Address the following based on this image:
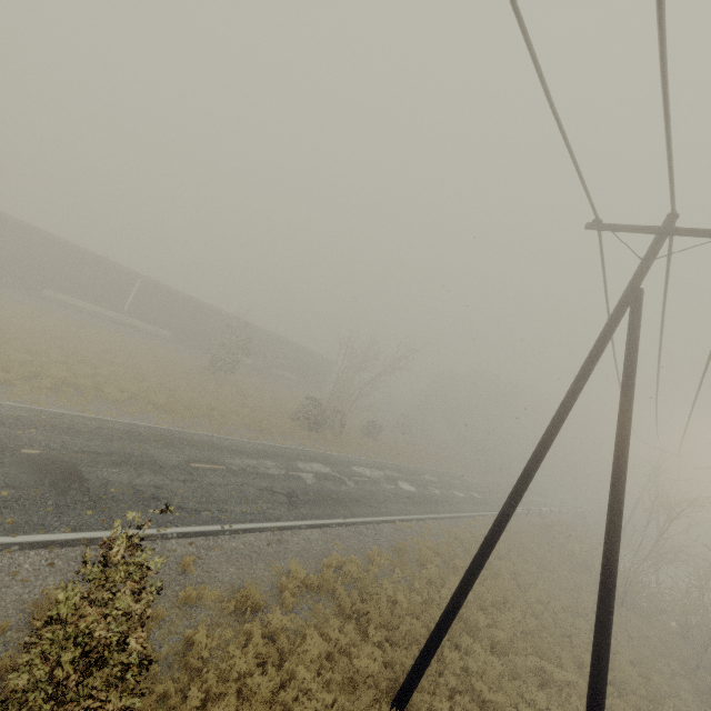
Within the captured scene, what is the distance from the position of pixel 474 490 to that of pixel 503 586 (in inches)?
740

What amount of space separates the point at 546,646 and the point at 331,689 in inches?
360

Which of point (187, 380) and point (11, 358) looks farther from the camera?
point (187, 380)

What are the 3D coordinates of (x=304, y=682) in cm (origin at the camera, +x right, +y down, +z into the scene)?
(-105, 679, 738)

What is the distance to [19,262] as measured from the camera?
1013 inches

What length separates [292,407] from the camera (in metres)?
34.3

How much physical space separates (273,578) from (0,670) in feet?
19.5

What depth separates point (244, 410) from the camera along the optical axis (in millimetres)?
24547

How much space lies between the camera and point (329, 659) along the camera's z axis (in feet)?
28.6

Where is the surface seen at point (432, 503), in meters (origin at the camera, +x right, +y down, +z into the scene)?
(5.20, 9.99, 23.95)

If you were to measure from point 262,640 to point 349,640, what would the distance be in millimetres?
2524

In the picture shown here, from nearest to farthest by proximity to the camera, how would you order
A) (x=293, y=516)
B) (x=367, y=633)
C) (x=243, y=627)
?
(x=243, y=627)
(x=367, y=633)
(x=293, y=516)

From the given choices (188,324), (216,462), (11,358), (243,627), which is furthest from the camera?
(188,324)

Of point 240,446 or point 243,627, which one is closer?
point 243,627

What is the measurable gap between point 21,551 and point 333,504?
11202 mm

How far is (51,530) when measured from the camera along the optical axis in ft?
26.8

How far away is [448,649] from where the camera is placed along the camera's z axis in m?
10.6

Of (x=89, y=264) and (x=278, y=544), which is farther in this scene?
(x=89, y=264)

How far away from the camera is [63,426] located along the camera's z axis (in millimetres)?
12484

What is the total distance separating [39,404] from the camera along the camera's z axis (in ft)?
44.1

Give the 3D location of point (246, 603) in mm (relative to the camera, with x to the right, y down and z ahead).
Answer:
(-2633, 5975, 8555)

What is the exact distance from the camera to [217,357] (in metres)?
29.8
